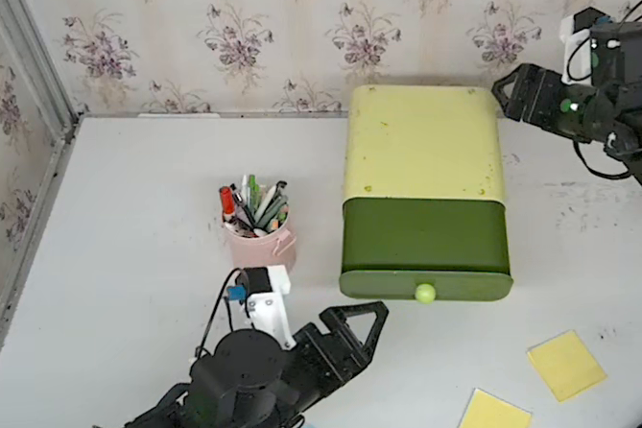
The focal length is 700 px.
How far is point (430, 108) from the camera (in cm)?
92.4
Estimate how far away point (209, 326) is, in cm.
55.7
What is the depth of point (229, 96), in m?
1.232
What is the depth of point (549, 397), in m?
0.912
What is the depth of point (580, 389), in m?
0.912
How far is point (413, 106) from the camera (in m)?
0.926
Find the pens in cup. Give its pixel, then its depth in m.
(248, 206), 0.982 m
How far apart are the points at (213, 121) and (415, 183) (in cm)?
53.4
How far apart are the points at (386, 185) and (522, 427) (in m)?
0.351
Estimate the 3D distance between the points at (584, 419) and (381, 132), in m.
0.448
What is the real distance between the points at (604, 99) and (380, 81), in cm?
54.8
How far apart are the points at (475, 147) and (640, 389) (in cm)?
38.5
